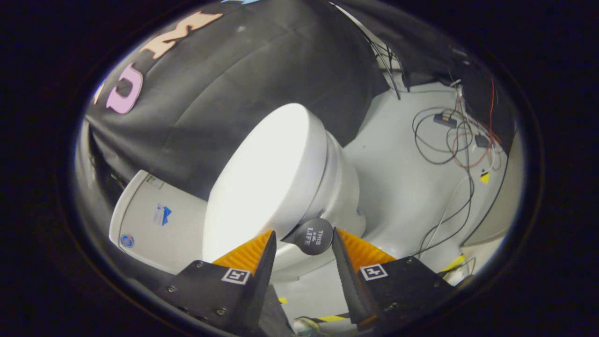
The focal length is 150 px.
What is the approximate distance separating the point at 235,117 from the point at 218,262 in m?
0.592

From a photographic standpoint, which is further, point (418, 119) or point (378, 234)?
point (418, 119)

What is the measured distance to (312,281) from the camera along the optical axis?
367mm

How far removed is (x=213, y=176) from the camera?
2.245 feet

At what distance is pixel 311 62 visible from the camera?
17.06 inches

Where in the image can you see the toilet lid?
(262, 178)

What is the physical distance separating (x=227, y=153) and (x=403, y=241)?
29.68 inches

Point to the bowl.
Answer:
(344, 187)

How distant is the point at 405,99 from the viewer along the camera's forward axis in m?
0.591

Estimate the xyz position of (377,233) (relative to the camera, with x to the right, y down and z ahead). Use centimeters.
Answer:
(21.1, 19.0, 36.9)

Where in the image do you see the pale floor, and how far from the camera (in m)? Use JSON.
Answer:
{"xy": [398, 154], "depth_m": 0.479}

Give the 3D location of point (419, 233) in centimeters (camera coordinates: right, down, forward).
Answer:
(30.3, 17.7, 28.7)

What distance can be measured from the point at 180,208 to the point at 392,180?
0.666 metres

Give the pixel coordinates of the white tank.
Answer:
[154,220]

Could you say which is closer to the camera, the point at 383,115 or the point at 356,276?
the point at 356,276

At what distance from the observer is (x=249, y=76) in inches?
16.51

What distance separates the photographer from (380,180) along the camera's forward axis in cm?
48.1

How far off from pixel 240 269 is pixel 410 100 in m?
0.929

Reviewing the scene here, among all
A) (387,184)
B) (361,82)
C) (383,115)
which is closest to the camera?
(387,184)

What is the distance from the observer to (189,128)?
484mm

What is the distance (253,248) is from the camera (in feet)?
0.324
